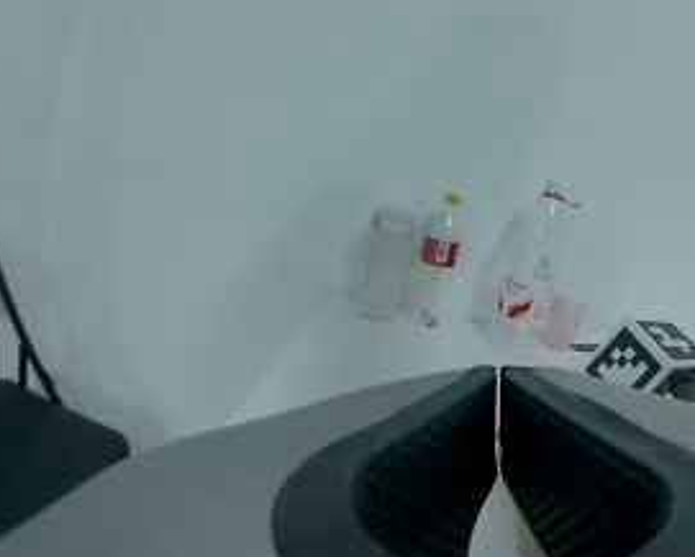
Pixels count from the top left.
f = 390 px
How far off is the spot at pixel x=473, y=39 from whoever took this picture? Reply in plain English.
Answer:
0.563 m, roughly.
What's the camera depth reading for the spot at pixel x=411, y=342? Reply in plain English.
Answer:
It's roughly 0.660 m from the lens.
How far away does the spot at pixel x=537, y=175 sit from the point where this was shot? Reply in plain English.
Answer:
It's roughly 0.607 m from the lens.
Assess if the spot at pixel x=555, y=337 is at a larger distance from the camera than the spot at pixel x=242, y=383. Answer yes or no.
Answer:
No.
